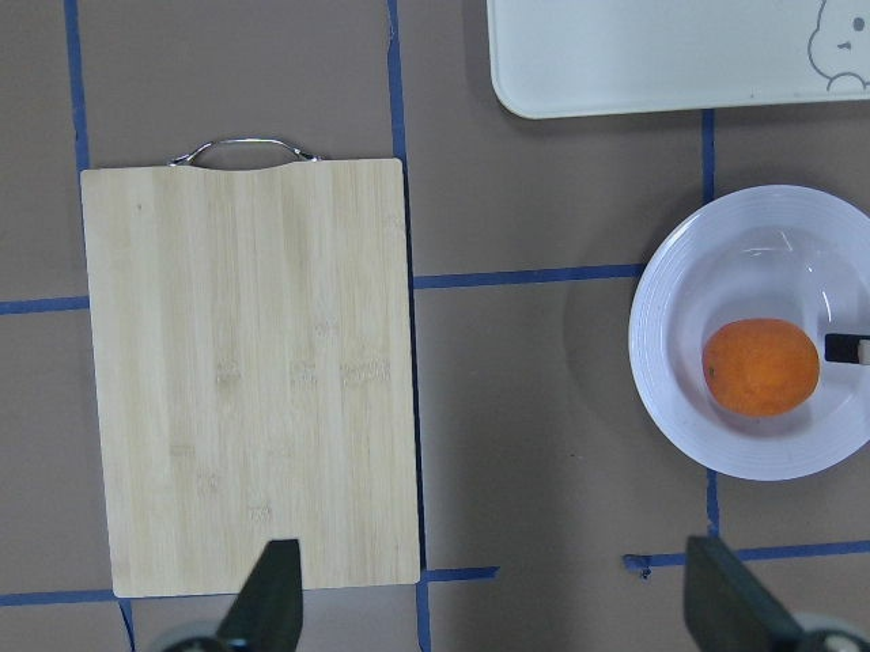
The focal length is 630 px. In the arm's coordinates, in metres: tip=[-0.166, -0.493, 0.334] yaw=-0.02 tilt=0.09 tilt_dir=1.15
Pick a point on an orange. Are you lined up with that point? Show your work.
Orange: at (759, 360)
Going straight down, the gripper lands at: (443, 386)
Gap right in the image ≈ 0.221 m
Gap up in the image ≈ 0.021 m
Image right, in the arm's axes = (cos(yaw), sin(yaw)) = (cos(-0.02), sin(-0.02)) = (1.000, -0.020)
Image up, in the arm's axes = (-sin(yaw), cos(yaw)) = (0.020, 1.000)
Move = gap right × image right + gap up × image up = 0.221 × (1.000, -0.020) + 0.021 × (0.020, 1.000) = (0.221, 0.017) m
Target = tip + move = (-0.166, -0.493) + (0.221, 0.017) = (0.055, -0.476) m
Length of the move = √(0.221² + 0.017²) = 0.222 m
Lined up (within 0.02 m)? 0.222 ≥ 0.02, so no
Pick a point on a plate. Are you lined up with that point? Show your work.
Plate: at (780, 251)
Going straight down, the gripper lands at: (443, 386)
Gap right in the image ≈ 0.263 m
Gap up in the image ≈ 0.101 m
Image right, in the arm's axes = (cos(yaw), sin(yaw)) = (cos(-0.02), sin(-0.02)) = (1.000, -0.020)
Image up, in the arm's axes = (-sin(yaw), cos(yaw)) = (0.020, 1.000)
Move = gap right × image right + gap up × image up = 0.263 × (1.000, -0.020) + 0.101 × (0.020, 1.000) = (0.265, 0.096) m
Target = tip + move = (-0.166, -0.493) + (0.265, 0.096) = (0.099, -0.397) m
Length of the move = √(0.265² + 0.096²) = 0.282 m
Lined up (within 0.02 m)? 0.282 ≥ 0.02, so no
